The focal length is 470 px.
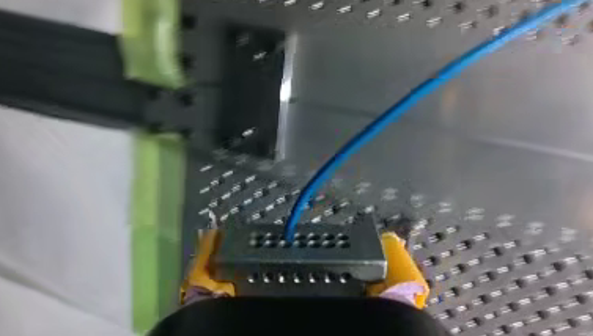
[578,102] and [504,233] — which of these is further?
[504,233]

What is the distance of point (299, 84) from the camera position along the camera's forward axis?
0.353m

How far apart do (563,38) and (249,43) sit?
207 mm

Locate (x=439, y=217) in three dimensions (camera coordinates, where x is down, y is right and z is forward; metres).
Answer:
(0.036, 0.104, 0.346)

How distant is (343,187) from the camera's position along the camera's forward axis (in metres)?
0.363

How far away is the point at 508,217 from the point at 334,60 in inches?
6.47

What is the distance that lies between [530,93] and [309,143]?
154 mm

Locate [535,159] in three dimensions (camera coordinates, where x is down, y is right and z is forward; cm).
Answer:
(-0.6, 15.8, 31.6)

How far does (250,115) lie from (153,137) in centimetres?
9.5

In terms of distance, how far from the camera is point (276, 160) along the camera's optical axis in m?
0.374

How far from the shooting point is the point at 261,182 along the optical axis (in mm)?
384

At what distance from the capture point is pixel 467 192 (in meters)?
0.335

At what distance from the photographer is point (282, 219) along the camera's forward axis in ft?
1.257

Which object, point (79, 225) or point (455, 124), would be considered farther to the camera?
point (79, 225)

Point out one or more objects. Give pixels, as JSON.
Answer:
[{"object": "blue cable", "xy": [398, 107]}, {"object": "grey connector", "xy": [299, 250]}]

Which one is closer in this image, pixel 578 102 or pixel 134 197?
pixel 578 102

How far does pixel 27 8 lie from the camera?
41.1 centimetres

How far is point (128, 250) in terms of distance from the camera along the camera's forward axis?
44.8 centimetres
